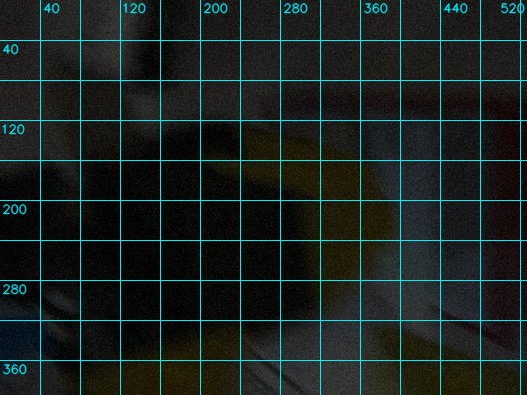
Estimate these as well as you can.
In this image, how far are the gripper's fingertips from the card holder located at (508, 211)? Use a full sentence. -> The card holder located at (508, 211) is located 10.1 centimeters from the end effector's fingertips.
